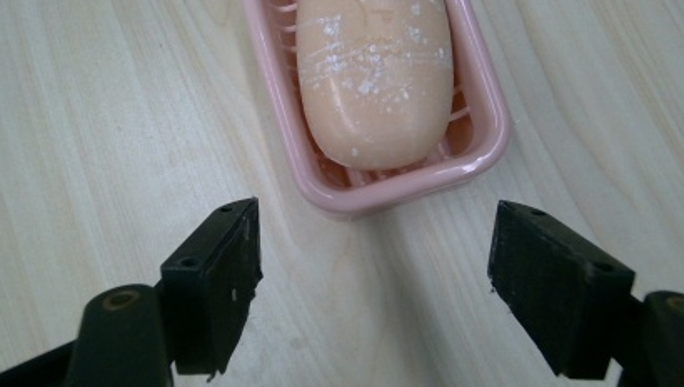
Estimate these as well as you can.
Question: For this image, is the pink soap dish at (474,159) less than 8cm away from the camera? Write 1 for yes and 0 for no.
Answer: 0

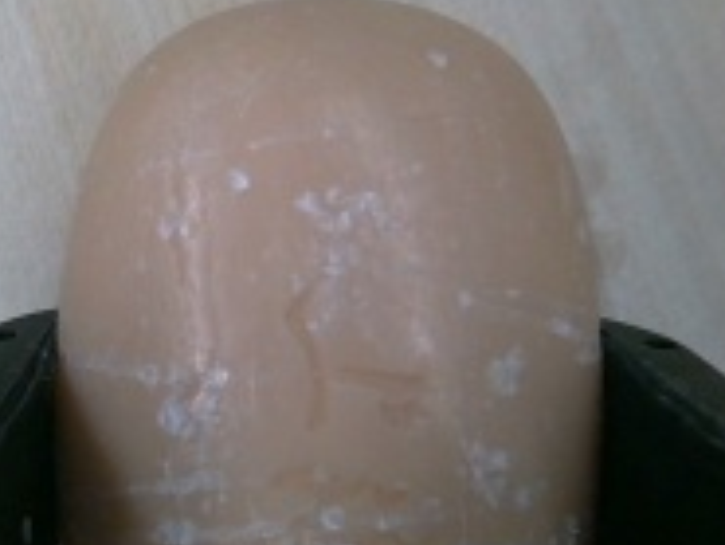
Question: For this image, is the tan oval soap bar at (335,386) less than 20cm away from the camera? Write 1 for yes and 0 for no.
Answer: 1

